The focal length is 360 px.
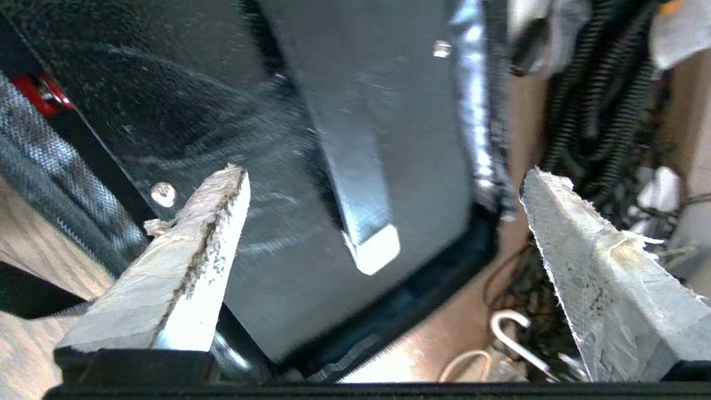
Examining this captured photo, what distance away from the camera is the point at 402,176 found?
20.7 centimetres

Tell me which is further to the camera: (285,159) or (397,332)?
(397,332)

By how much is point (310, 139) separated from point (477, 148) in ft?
0.408

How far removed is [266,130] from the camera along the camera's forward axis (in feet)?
0.497

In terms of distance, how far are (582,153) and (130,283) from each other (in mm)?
590

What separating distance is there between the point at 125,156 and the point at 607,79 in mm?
539

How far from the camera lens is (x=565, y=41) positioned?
0.417 metres

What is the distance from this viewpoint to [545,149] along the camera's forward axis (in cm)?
51.3

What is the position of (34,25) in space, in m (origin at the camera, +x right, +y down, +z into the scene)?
(-0.092, -0.050, 0.100)

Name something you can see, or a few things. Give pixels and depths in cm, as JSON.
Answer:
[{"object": "handle", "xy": [349, 139], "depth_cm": 16.6}, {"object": "red latch", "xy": [39, 91], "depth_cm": 10.5}]

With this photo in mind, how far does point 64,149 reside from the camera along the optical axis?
11.1 cm

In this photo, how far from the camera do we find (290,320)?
19.9cm

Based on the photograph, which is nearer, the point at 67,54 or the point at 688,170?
the point at 67,54

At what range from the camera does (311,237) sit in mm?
186

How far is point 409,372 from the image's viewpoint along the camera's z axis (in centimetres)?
57.7

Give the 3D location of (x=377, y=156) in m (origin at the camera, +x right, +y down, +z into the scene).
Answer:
(0.010, -0.024, 0.189)

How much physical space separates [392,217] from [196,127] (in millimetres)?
119
